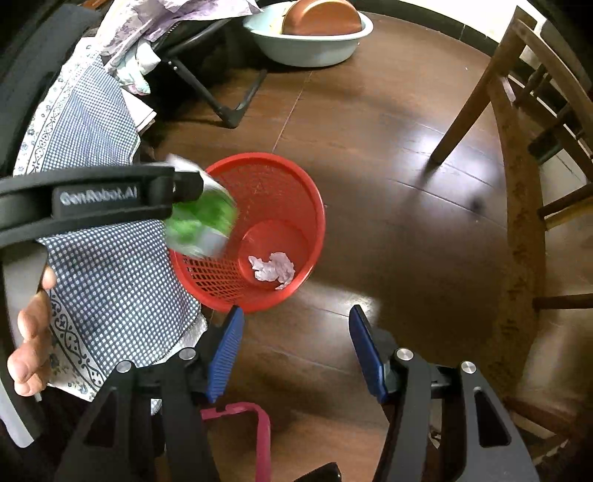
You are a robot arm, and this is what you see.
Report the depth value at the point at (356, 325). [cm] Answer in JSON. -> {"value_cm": 10.7}
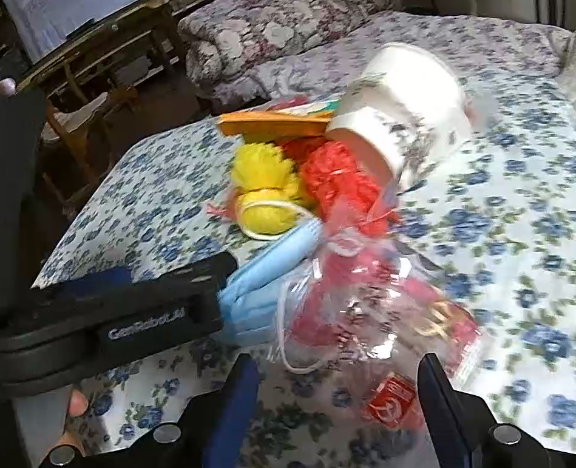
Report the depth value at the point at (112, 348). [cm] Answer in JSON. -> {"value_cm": 10.9}
